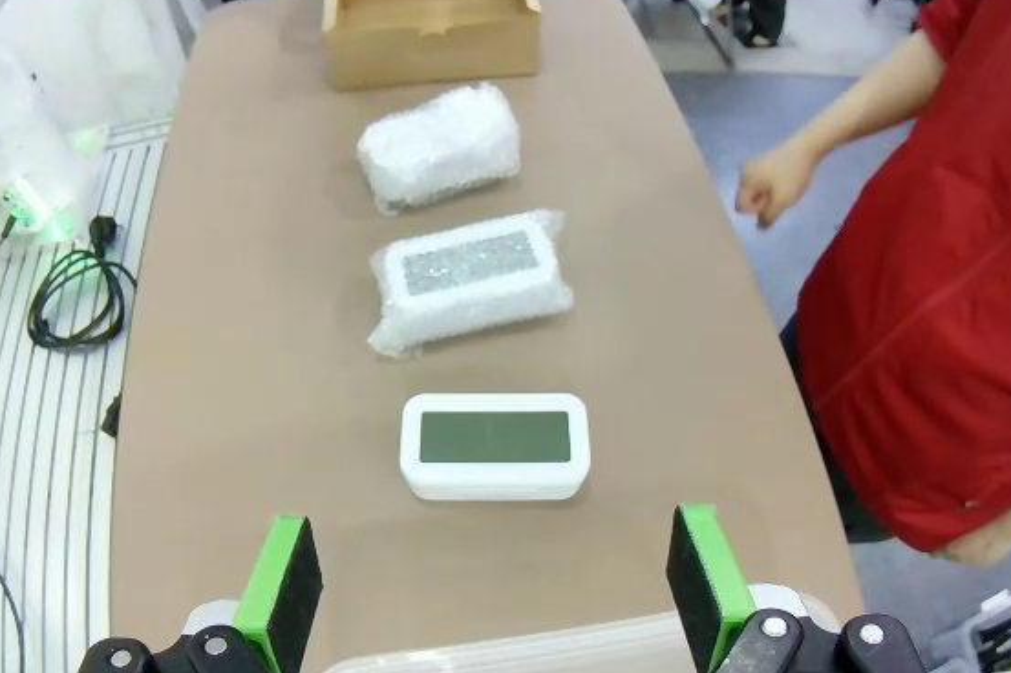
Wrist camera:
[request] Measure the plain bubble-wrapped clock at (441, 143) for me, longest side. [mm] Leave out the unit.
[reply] 152
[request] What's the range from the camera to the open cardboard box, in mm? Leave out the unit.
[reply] 823
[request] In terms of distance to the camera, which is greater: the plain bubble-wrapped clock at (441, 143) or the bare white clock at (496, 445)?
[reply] plain bubble-wrapped clock
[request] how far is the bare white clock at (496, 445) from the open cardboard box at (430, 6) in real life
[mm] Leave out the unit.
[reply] 638
